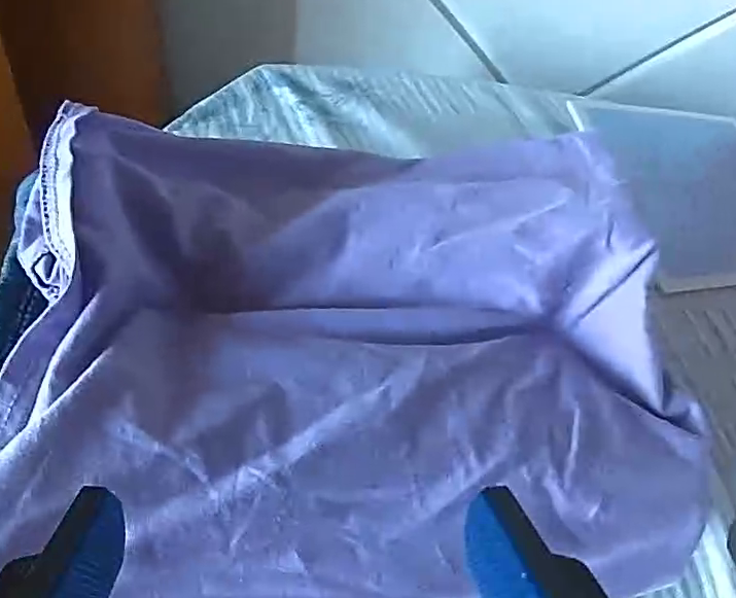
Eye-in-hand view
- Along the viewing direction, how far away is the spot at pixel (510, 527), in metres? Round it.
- about 0.10 metres
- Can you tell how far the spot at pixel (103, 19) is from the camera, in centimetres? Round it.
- about 59 centimetres
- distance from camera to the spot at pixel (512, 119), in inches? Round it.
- about 19 inches
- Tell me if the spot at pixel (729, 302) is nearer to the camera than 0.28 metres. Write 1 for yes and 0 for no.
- 0
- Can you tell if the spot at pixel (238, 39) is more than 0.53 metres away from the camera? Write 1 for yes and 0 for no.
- 1
